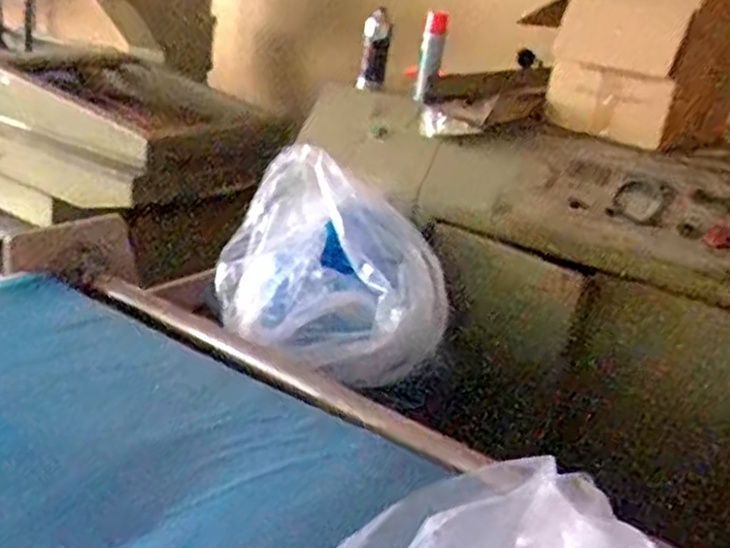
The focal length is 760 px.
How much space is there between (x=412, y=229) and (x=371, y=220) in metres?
0.084

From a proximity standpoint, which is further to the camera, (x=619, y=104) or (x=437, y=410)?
(x=619, y=104)

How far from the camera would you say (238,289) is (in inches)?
60.37

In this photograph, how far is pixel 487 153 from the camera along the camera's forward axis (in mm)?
1666

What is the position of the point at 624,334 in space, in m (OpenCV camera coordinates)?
(0.514, 0.120, 1.539)

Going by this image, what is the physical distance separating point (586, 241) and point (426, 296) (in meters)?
0.482

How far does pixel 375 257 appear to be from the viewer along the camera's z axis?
55.56 inches

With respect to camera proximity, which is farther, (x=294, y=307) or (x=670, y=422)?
(x=670, y=422)

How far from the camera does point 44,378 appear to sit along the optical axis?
0.985 m

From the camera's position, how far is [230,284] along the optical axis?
1470mm

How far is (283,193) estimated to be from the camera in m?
1.561

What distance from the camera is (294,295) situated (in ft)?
4.675

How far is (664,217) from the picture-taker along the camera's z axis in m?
1.566

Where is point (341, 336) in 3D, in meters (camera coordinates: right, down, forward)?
(-0.044, 0.116, 1.414)

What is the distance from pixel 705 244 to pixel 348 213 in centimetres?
71.0

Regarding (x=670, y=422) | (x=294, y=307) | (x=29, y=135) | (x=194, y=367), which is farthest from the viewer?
(x=29, y=135)

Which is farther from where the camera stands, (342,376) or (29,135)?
(29,135)

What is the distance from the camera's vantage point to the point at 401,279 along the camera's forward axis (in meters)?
1.402

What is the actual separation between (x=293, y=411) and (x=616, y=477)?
3.557ft

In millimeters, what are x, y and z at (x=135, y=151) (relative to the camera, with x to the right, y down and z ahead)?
(-607, -325, 1997)

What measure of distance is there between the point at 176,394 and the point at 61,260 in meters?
0.439

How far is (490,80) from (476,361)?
859 mm

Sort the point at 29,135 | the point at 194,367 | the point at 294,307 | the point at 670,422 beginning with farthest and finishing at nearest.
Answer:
1. the point at 29,135
2. the point at 670,422
3. the point at 294,307
4. the point at 194,367
